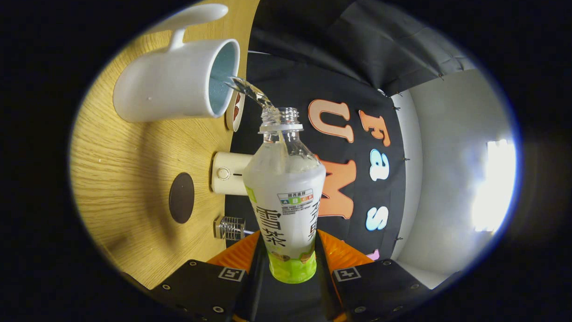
depth of the white-and-green label at 285,204 = 8.3 centimeters.
d(point 405,108, the white-and-green label at 285,204) = 172.3 centimeters.
point 350,224 distance from point 250,257 = 76.2 centimeters.
point 254,280 distance to camera = 6.3 centimeters.
3D distance between point 350,188 and point 343,221 = 20.2 centimeters.
point 350,224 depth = 68.8 centimeters.
dist point 313,91 to point 254,280 = 89.8 centimeters.
